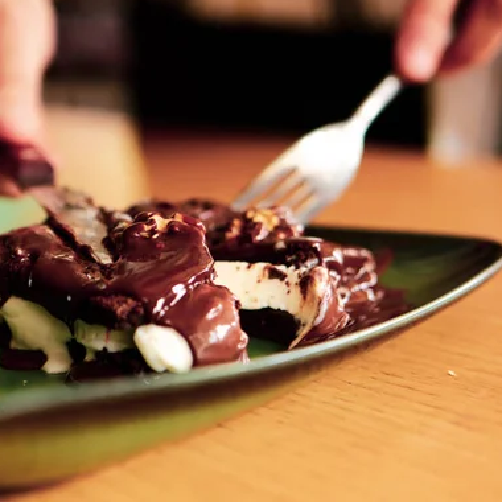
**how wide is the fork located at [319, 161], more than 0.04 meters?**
no

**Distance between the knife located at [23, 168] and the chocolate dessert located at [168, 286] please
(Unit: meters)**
0.130

